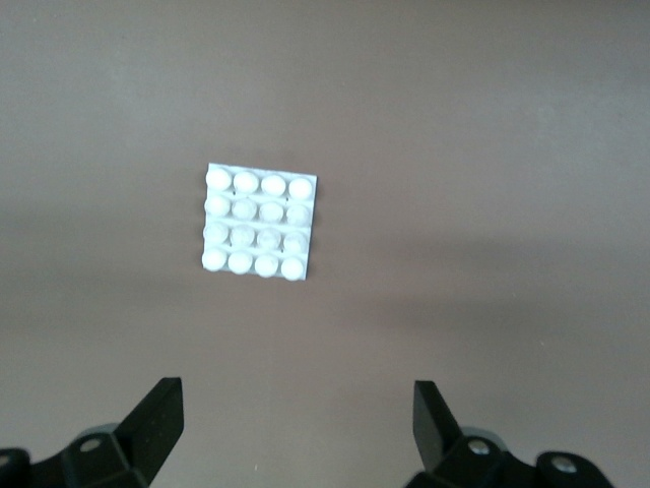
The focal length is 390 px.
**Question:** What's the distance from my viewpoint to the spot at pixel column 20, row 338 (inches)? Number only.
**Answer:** 20.3

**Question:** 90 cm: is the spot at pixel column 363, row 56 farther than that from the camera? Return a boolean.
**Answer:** false

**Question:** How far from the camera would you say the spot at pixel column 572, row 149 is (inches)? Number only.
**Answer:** 18.1

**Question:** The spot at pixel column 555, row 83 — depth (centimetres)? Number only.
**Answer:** 44.3

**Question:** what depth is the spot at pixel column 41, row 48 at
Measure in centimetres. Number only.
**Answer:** 44.0

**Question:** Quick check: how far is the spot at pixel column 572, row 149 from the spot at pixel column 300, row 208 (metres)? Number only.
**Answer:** 0.328

